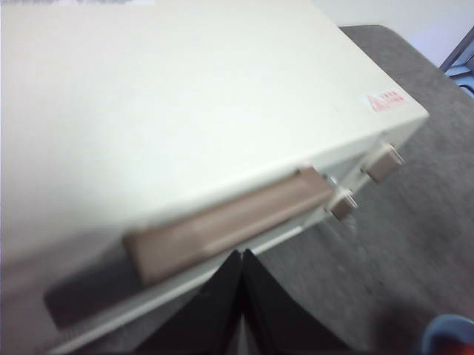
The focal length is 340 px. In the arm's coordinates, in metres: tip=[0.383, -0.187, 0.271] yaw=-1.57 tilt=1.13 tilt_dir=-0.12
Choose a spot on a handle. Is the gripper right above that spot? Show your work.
Handle: at (221, 228)
Spot straight below the gripper: (225, 298)
Gap right in the image ≈ -0.002 m
Gap up in the image ≈ 0.043 m
Image right, in the arm's axes = (cos(yaw), sin(yaw)) = (cos(-1.57), sin(-1.57)) = (0.001, -1.000)
Image up, in the arm's axes = (-sin(yaw), cos(yaw)) = (1.000, 0.001)
Move = gap right × image right + gap up × image up = -0.002 × (0.001, -1.000) + 0.043 × (1.000, 0.001) = (0.043, 0.002) m
Goal = tip + move = (0.383, -0.187) + (0.043, 0.002) = (0.426, -0.185) m
Length of the move = √(0.043² + 0.002²) = 0.043 m
Lined up (within 0.02 m)? 0.043 ≥ 0.02, so no
